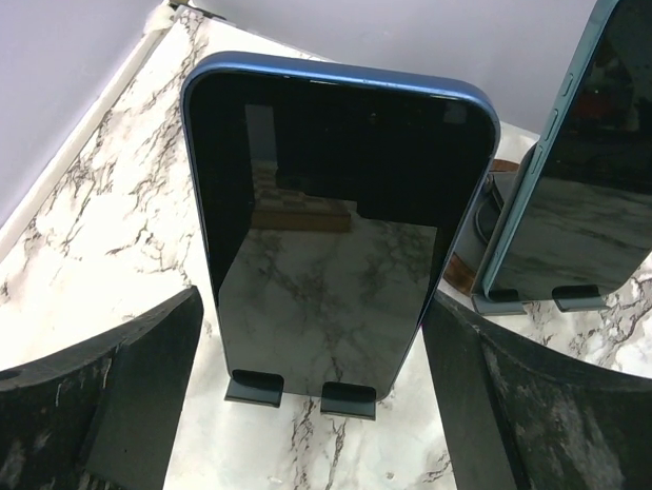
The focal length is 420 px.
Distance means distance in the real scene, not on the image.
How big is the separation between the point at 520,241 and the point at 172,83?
24.6 centimetres

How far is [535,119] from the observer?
12.28 inches

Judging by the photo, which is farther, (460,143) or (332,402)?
(332,402)

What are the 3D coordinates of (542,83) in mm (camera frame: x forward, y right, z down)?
(285, 151, -112)

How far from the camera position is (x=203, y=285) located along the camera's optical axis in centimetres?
24.1

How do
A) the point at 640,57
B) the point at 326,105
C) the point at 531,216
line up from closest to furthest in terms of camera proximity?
the point at 326,105 → the point at 640,57 → the point at 531,216

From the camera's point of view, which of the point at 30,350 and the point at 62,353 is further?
the point at 30,350

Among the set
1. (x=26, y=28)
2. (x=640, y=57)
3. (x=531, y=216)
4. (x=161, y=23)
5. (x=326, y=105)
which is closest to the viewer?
(x=326, y=105)

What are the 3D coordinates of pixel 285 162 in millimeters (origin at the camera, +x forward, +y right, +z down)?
(98, -9, -19)

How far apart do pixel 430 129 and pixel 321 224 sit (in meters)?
0.038

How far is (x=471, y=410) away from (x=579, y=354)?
173 mm

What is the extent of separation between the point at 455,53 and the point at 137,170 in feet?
0.767

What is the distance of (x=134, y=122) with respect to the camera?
0.903ft

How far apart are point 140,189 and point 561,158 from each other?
0.757 feet

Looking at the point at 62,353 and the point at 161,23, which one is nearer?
the point at 62,353

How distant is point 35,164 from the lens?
0.260 m

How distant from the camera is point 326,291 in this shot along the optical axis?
133 millimetres

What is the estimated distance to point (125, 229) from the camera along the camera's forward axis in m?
0.251

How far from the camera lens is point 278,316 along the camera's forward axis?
0.145 m

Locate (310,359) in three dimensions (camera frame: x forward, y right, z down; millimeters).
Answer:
(168, -6, 46)

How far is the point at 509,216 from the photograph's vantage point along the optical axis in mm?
172

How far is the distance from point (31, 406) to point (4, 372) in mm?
24

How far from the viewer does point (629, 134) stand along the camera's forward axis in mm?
138
